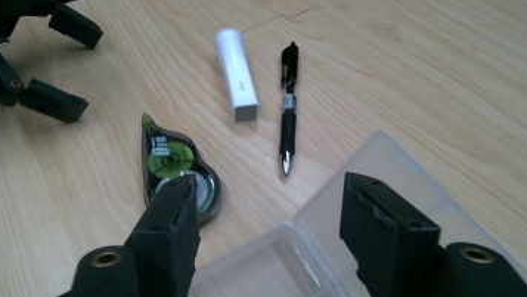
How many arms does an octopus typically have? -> An octopus typically has eight arms.
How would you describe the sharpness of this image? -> The image is somewhat soft and lacks fine detail, although the main objects remain recognisable.
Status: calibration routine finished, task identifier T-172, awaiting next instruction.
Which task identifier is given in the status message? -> The task identifier given is T-172.
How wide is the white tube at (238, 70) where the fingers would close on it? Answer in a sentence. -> Width-wise, the white tube at (238, 70) comes in at 20 millimeters.
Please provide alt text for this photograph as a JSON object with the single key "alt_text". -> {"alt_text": "Several small items and a clear plastic container on a light wood-grain surface, with black gripper parts at the edges."}
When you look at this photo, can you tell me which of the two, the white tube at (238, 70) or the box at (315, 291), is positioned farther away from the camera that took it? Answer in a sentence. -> Of the white tube at (238, 70) and the box at (315, 291), the one with the larger depth is the white tube.
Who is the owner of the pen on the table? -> The photo cannot show that.
